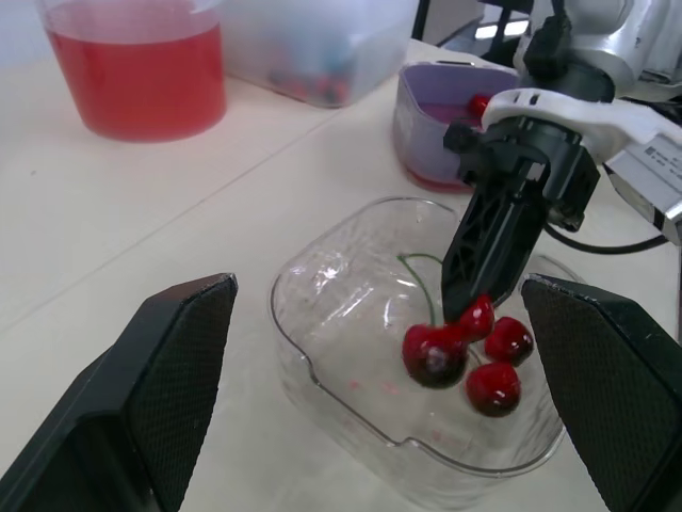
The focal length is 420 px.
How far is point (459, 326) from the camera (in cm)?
19.8
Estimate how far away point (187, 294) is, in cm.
7.7
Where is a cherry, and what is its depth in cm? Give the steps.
Pixel: (493, 384)
Endpoints: (466, 389), (520, 389)
Apparent span = 520 - 466 = 54 px
Real span ≈ 3.0 cm
Depth = focal length × real span / apparent span = 420 × 3.0 / 54 = 23.3 cm
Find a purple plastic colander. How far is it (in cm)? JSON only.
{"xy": [418, 132], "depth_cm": 38.3}
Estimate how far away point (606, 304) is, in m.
0.073
